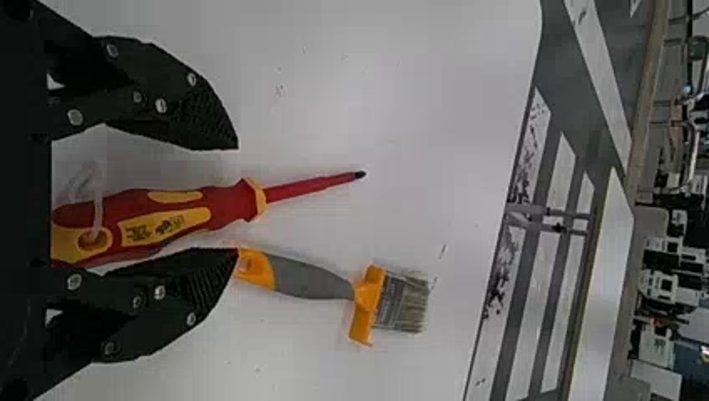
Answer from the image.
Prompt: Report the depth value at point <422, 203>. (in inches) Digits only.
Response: 14.3

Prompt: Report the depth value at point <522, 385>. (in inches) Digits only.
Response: 117.0

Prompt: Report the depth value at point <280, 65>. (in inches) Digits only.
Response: 9.2

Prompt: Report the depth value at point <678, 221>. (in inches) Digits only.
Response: 274.1

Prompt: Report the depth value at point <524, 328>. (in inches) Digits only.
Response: 112.6

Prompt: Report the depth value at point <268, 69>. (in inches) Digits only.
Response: 9.0

